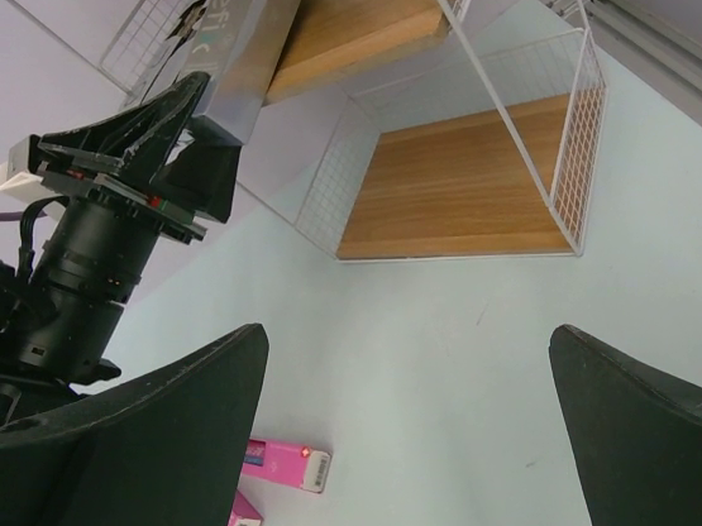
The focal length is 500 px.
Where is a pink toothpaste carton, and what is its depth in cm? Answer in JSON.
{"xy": [296, 465], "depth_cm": 45.5}
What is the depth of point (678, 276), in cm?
38.0
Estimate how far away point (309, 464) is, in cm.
45.2
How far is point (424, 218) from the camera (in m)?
0.54
